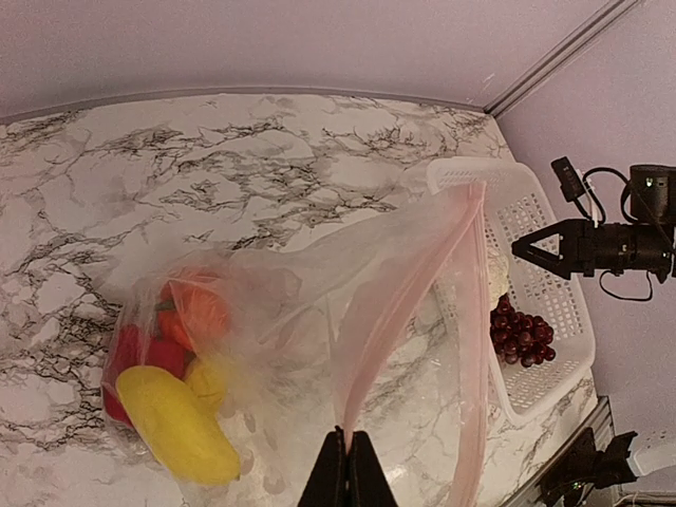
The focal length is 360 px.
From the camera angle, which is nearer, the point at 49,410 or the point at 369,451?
the point at 369,451

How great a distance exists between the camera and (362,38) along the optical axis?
462 millimetres

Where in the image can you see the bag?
[317,296]

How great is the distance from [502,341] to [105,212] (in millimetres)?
549

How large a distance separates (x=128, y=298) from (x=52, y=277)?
0.307 feet

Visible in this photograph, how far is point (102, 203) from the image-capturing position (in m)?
0.338

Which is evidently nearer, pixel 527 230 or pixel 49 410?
pixel 49 410

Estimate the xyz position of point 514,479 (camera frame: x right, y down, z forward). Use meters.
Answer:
(0.270, 0.347, 0.449)

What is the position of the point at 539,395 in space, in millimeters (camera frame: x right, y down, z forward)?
(256, 177, 399)

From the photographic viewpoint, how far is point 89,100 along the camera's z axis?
36.1 centimetres

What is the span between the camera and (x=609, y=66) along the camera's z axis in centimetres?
50.0

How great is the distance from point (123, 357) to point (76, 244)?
0.145 m

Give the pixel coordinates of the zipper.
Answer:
(399, 312)

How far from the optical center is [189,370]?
27.3 cm

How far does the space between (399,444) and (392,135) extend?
1.516 ft

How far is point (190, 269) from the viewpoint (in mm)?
349

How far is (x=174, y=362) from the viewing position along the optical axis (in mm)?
269

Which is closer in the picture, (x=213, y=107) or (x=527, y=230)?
(x=213, y=107)

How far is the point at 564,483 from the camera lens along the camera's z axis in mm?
477
